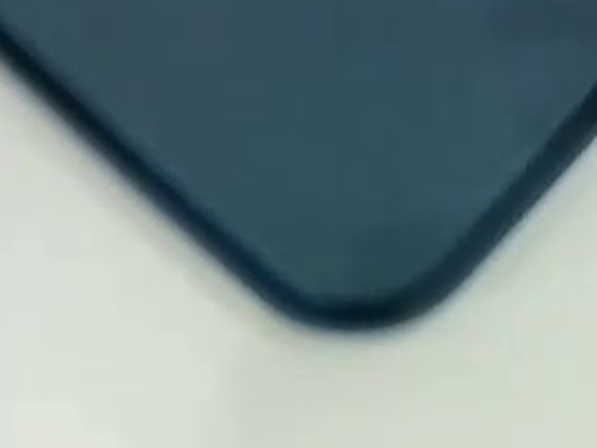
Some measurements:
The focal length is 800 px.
How far is the surface at (223,324) from where the picture was taken? Roughly is fine.
Roughly 34 cm.
Roughly how far is the surface at (347,58) from the surface at (407,391) in the actual scene? Roughly is fine.
Roughly 15 cm.
What distance is the surface at (118,58) from the camera at? Roughly is fine.
Roughly 32 cm.
Tell me how far into the scene the surface at (347,58) sits, measured from the camera. Roughly is fine.
Roughly 33 cm.
Looking at this photo, what's the depth of the surface at (167,52)? Roughly is fine.
Roughly 32 cm.
From the camera, how far is the surface at (407,391)? Roughly is fine.
Roughly 35 cm.
